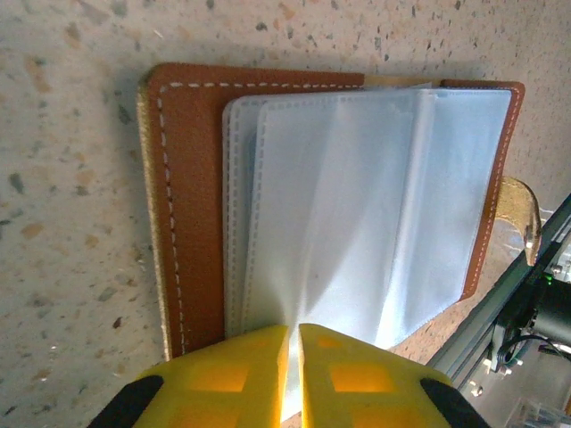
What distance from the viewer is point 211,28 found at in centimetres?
6.6

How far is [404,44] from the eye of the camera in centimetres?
10.9

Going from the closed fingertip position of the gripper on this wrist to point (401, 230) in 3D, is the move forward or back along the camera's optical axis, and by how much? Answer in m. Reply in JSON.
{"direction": "forward", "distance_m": 0.023}

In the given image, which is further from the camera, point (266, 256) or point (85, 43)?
point (266, 256)

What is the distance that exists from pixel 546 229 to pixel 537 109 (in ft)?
0.80

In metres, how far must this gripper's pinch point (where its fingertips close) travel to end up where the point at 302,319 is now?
0.007

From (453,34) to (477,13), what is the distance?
0.79 inches

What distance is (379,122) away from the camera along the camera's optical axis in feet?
0.30

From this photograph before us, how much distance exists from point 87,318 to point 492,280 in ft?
0.94

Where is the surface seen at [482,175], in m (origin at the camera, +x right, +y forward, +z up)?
(0.083, 0.146, 0.016)

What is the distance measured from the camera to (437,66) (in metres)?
0.13

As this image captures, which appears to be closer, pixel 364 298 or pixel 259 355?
pixel 259 355

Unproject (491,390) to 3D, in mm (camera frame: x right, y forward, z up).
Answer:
(245, 410, -211)

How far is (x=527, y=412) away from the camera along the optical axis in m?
0.63

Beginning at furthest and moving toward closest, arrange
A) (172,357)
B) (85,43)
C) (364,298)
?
(364,298), (172,357), (85,43)

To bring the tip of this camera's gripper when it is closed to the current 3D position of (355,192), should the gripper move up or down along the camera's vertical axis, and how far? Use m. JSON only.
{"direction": "up", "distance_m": 0.040}

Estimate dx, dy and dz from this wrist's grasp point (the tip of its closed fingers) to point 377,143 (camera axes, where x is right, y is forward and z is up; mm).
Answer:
(24, 1, 53)

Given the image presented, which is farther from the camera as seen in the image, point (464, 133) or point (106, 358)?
point (464, 133)

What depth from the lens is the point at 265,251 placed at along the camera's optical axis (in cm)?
7.9

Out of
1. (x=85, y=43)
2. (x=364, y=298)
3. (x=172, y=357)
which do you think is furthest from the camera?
(x=364, y=298)

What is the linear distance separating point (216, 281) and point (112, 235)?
0.076 feet

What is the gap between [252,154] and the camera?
0.07m

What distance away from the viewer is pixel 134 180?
63 millimetres

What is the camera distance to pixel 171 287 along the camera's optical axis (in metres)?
0.07

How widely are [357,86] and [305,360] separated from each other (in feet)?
0.23

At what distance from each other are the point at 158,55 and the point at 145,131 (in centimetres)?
1.3

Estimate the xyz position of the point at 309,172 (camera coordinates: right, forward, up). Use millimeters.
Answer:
(5, 81, 10)
